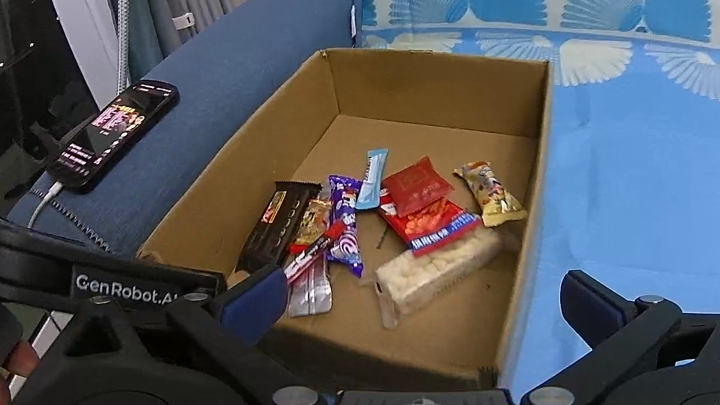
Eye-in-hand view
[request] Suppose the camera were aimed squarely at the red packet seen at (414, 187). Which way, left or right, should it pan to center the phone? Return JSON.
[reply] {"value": "left"}
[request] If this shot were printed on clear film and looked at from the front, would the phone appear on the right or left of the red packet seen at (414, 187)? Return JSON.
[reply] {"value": "left"}
